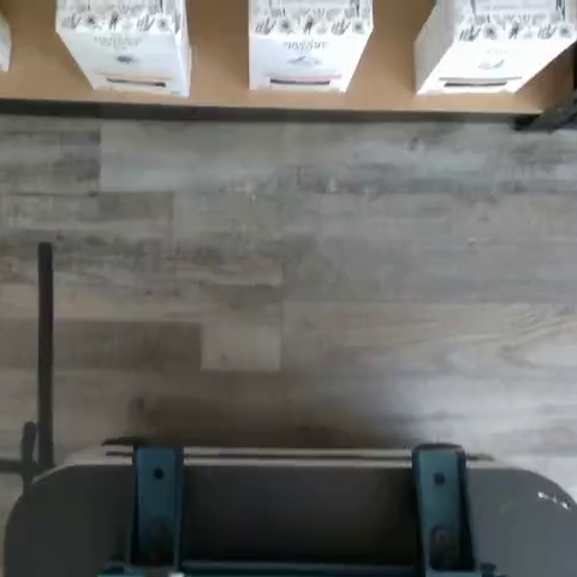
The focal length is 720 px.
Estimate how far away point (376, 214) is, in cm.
96.0
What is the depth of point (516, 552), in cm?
61.7
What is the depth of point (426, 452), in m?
0.60
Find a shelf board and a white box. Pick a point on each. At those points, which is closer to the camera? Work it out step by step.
Shelf board: at (45, 72), depth ≈ 90.1 cm
White box: at (482, 47), depth ≈ 73.6 cm
Depths: 73.6 < 90.1
Closer to the camera: white box
